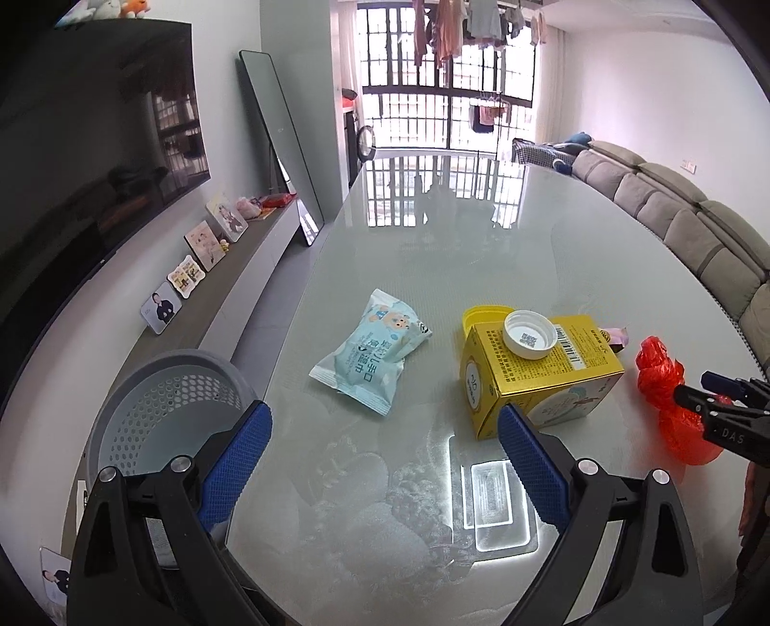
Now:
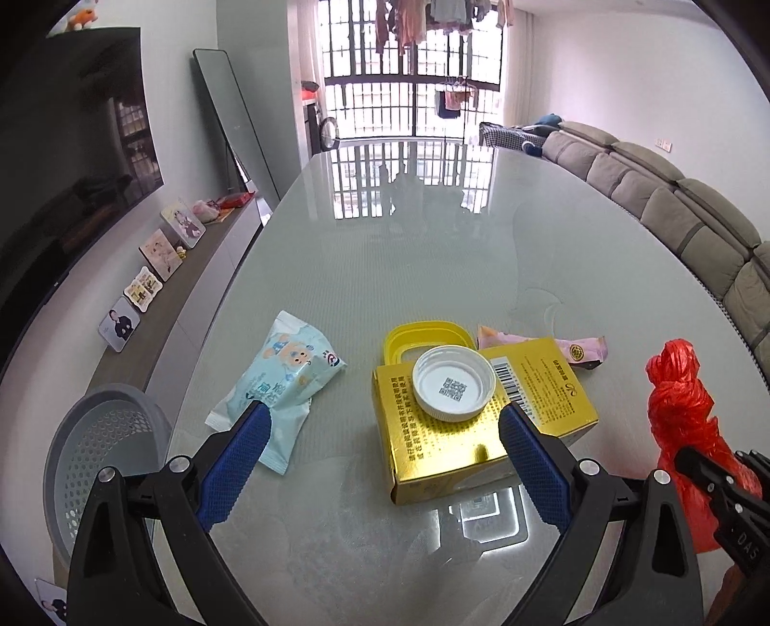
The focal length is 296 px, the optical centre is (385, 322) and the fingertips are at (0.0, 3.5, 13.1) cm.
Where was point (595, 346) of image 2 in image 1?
[618, 334]
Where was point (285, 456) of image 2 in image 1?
[389, 400]
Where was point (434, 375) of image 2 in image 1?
[515, 331]
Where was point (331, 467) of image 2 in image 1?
[423, 411]
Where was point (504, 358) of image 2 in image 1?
[558, 325]
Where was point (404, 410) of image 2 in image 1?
[498, 350]
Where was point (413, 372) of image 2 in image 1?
[504, 326]
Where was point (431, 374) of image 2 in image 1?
[513, 329]
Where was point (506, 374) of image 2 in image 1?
[561, 335]
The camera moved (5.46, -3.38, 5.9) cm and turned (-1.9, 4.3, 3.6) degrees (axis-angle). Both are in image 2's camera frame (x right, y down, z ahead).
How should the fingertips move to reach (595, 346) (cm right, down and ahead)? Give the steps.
In image 1: (618, 334)
Lens distortion: too large to triangulate
Depth by eye ≈ 22.1 cm
Right of the camera ≈ 19.3 cm
Down from the camera ≈ 2.2 cm
From the fingertips = (right, down, depth) − fingertips = (19.3, 2.2, 22.1) − (0.0, 3.5, 13.1) = (19.3, -1.3, 9.0) cm
Between the fingers? no
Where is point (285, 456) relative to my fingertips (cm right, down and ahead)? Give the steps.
In image 1: (389, 400)
Lens distortion: too large to triangulate
Depth by eye ≈ 17.0 cm
Right of the camera ≈ -6.5 cm
Down from the camera ≈ 8.7 cm
From the fingertips = (right, down, depth) − fingertips = (-6.5, 8.7, 17.0) − (0.0, 3.5, 13.1) = (-6.5, 5.2, 3.9) cm
Between the fingers? no
